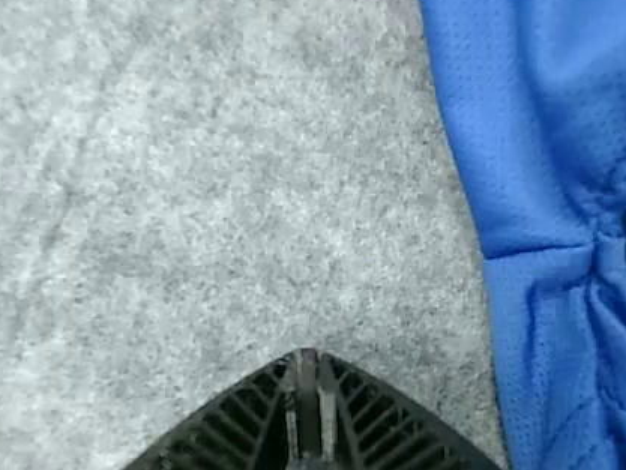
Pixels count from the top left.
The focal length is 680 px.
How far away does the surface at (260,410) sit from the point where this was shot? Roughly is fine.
Approx. 11 cm.
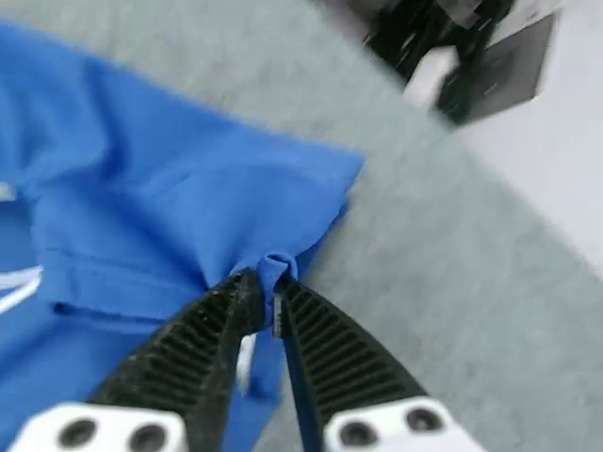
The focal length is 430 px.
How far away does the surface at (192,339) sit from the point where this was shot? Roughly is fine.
Approx. 10 cm.
